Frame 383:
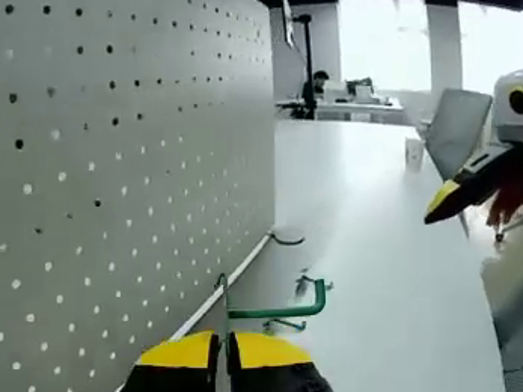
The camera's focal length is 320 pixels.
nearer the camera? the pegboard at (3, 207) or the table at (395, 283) The pegboard is closer.
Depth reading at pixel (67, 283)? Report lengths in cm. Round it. Maybe 18 cm.
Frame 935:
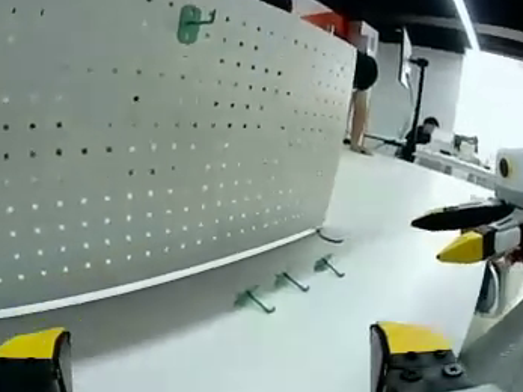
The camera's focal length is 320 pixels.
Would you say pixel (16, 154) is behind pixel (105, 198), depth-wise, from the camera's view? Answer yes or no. no
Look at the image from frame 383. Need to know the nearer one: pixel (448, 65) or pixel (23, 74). Pixel (23, 74) is nearer.
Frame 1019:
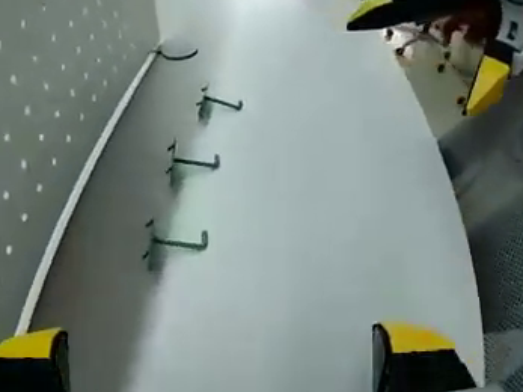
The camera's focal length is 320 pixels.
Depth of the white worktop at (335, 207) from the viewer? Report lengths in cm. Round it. Estimated at 26 cm.
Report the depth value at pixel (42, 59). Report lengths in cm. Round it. I'd say 16 cm.
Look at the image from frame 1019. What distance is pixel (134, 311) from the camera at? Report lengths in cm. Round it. It's roughly 20 cm from the lens.
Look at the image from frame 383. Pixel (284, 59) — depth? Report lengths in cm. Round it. Estimated at 499 cm.
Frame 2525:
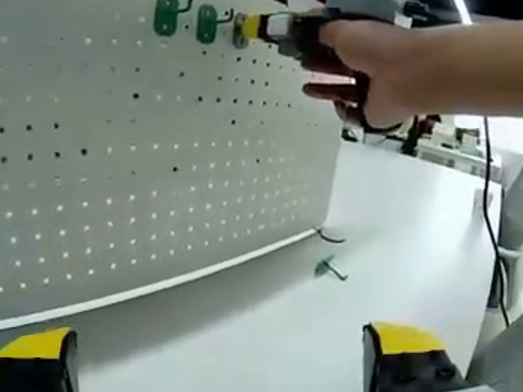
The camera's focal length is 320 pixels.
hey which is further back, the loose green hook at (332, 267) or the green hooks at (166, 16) It would be the loose green hook.
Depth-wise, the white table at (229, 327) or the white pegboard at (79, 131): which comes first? The white pegboard is in front.
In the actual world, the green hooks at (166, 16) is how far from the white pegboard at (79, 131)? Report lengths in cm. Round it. About 14 cm.
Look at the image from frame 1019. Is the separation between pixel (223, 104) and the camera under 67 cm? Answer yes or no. yes
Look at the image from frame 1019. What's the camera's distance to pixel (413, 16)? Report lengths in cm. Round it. Looks like 22 cm.
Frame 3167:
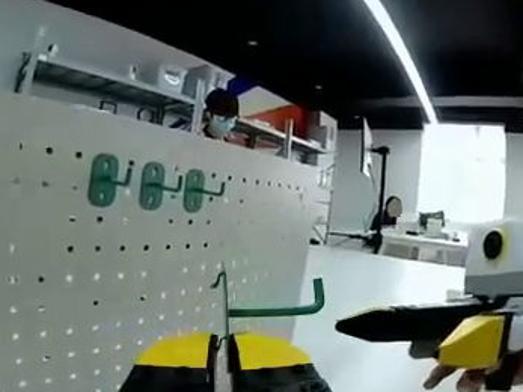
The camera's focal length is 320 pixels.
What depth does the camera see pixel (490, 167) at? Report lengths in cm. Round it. Its depth is about 450 cm.
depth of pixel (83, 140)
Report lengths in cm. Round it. 22 cm or so.
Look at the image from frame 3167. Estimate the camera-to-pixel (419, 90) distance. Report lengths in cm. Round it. Its depth is about 378 cm.
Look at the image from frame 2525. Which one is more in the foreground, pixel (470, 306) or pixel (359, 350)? Pretty sure it's pixel (359, 350).
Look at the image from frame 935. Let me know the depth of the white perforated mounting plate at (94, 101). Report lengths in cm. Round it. The depth is 26 cm.
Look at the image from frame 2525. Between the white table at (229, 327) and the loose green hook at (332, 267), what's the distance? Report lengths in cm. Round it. About 21 cm apart.
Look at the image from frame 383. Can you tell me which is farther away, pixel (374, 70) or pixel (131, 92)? Pixel (374, 70) is the more distant one.
